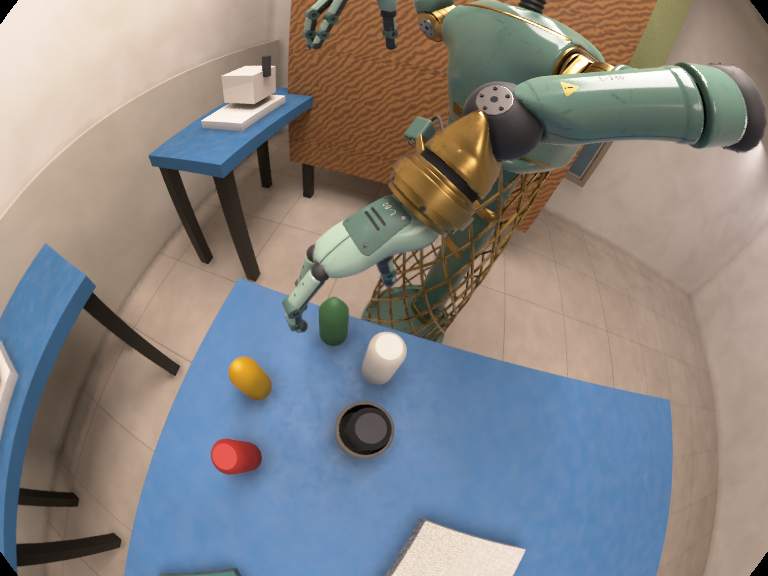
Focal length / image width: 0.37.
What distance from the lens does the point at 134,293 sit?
121.9 centimetres

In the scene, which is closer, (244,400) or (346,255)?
(346,255)

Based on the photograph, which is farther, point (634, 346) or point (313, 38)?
point (634, 346)

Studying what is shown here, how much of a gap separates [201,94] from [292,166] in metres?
0.961

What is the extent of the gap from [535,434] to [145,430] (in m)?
1.553

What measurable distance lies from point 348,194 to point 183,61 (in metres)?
1.516

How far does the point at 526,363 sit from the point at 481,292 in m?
0.509

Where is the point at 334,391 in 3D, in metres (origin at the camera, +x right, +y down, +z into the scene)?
(-0.089, 0.187, 0.478)

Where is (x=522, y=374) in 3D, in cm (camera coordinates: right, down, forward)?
(30.9, 19.3, 55.4)

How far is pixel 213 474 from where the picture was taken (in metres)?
0.348

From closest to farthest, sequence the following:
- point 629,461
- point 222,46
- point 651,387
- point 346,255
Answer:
1. point 346,255
2. point 629,461
3. point 222,46
4. point 651,387

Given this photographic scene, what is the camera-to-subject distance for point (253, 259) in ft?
4.325

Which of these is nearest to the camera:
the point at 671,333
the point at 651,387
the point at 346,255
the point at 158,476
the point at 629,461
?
the point at 346,255

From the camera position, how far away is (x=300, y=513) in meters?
0.346

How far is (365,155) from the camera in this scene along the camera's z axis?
1.453 meters

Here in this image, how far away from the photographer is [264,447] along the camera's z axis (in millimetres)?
398

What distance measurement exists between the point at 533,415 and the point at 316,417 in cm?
44.6

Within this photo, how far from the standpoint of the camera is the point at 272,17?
1.402 meters

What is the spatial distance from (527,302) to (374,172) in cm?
125.7

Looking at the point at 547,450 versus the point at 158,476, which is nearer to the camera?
the point at 158,476

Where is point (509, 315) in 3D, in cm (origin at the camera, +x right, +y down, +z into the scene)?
(76.2, 16.7, 158.2)

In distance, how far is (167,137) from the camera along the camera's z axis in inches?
43.84

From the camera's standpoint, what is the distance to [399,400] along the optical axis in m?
0.488
